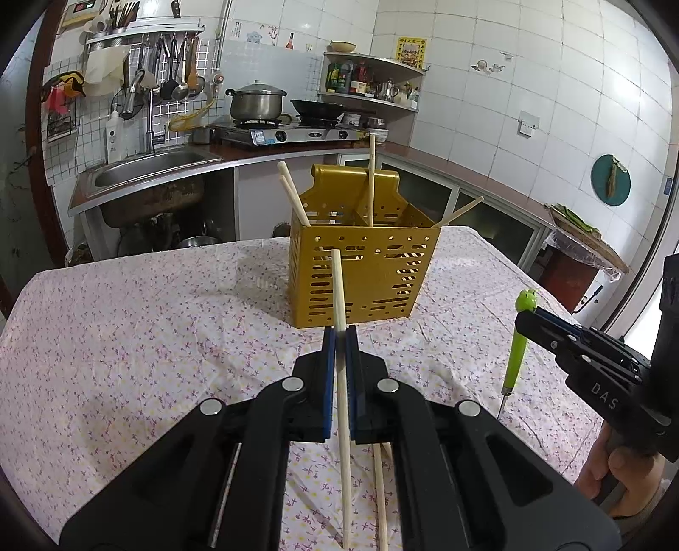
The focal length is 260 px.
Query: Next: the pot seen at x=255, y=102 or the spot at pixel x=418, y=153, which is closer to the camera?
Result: pot seen at x=255, y=102
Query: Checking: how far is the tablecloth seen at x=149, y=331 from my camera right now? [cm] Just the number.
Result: 24.2
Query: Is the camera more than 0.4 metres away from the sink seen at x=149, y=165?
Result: yes
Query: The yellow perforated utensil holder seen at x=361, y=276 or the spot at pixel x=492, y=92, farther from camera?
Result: spot at pixel x=492, y=92
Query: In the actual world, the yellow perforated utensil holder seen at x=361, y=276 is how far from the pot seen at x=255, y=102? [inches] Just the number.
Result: 42.1
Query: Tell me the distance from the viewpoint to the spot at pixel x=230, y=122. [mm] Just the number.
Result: 1108
